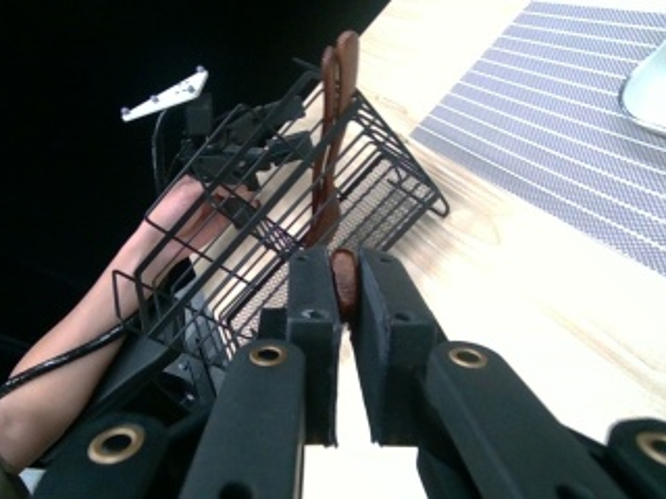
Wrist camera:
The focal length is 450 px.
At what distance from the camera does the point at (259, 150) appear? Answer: It's 405 millimeters away.
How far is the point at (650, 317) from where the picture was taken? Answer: 242 millimeters.
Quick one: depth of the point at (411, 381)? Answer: Somewhere near 77 millimeters.
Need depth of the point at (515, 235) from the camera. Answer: Roughly 308 millimeters from the viewpoint.
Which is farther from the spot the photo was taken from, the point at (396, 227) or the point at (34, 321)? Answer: Farther: the point at (34, 321)
